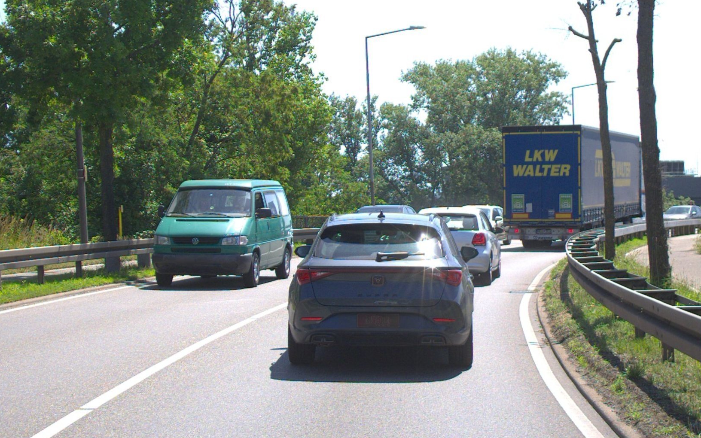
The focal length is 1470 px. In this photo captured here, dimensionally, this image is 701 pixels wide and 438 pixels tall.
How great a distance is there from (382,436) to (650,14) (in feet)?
31.9

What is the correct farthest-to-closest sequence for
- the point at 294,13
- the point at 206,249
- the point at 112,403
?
the point at 294,13
the point at 206,249
the point at 112,403

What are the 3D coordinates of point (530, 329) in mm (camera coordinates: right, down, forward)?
(2222, 1349, 18162)

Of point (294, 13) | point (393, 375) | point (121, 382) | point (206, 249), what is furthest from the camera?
point (294, 13)

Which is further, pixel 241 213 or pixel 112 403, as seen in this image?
pixel 241 213

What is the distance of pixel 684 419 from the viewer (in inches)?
381

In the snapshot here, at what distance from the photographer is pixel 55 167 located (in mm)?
44430

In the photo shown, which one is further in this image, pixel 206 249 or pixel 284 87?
pixel 284 87

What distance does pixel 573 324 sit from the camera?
17201mm

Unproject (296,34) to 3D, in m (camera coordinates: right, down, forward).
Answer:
(-1.98, -6.68, 53.52)

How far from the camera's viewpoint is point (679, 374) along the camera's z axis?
1211cm

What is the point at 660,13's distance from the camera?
59.0ft

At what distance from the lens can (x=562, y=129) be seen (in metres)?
46.7

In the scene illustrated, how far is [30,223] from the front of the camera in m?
36.9

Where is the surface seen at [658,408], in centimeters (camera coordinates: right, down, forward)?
(214, 131, 1026)

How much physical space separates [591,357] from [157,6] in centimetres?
1785

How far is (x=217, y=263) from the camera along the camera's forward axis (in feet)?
86.7

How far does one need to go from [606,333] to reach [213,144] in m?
32.3

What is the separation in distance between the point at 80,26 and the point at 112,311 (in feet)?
31.5

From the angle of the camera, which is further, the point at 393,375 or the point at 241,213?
the point at 241,213

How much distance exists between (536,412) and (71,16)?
19.5 m

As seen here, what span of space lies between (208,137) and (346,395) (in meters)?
35.7

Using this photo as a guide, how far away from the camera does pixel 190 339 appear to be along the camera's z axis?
54.9 feet
